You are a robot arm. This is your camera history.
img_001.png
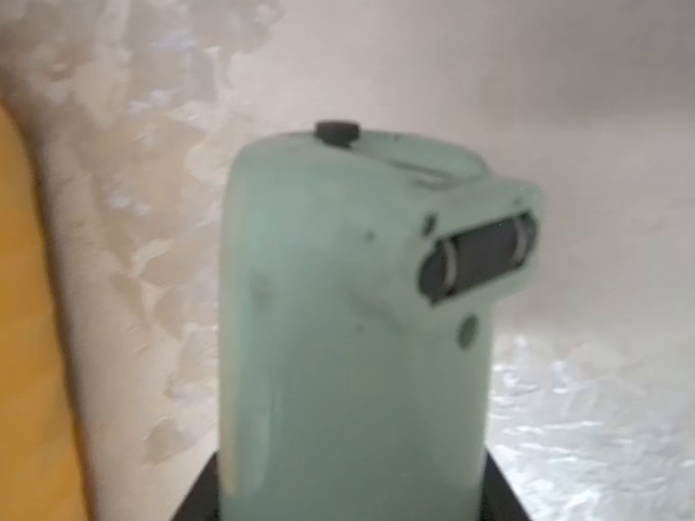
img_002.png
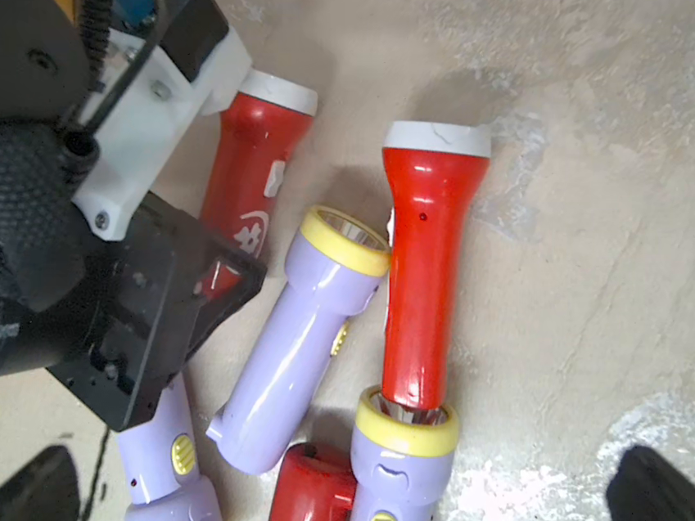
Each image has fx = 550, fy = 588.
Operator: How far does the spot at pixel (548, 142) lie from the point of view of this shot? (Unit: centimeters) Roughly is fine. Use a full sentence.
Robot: The spot at pixel (548, 142) is at a depth of 26 cm.
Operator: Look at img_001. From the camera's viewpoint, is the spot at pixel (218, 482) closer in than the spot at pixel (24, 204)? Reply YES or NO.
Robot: YES.
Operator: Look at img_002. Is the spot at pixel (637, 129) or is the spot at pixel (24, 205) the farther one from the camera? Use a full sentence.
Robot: When the spot at pixel (637, 129) and the spot at pixel (24, 205) are compared by camera distance, the farther is the spot at pixel (637, 129).
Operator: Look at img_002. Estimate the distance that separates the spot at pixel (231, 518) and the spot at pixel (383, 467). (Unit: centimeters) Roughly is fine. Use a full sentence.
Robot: In the real scene, the spot at pixel (231, 518) and the spot at pixel (383, 467) are separated by 12 cm, point to point.
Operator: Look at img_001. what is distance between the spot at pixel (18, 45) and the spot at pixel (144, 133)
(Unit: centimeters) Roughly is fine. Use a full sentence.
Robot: The vector from the spot at pixel (18, 45) to the spot at pixel (144, 133) has a length of 6 cm.
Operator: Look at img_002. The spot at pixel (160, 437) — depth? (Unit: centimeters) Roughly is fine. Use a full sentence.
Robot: Judging by eye, the spot at pixel (160, 437) is 30 cm from the camera.
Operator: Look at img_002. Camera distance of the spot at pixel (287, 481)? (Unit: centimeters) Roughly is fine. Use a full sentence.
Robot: The spot at pixel (287, 481) sits 28 cm from the camera.
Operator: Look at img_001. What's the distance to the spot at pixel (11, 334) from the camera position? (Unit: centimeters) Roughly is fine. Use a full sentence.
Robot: The camera sees the spot at pixel (11, 334) at a depth of 19 cm.
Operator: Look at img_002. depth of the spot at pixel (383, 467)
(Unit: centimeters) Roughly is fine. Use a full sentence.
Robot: The z-distance from the camera to the spot at pixel (383, 467) is 25 cm.
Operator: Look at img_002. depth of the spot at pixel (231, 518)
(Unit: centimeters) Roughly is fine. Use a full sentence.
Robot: The spot at pixel (231, 518) appears at a camera distance of 32 cm.
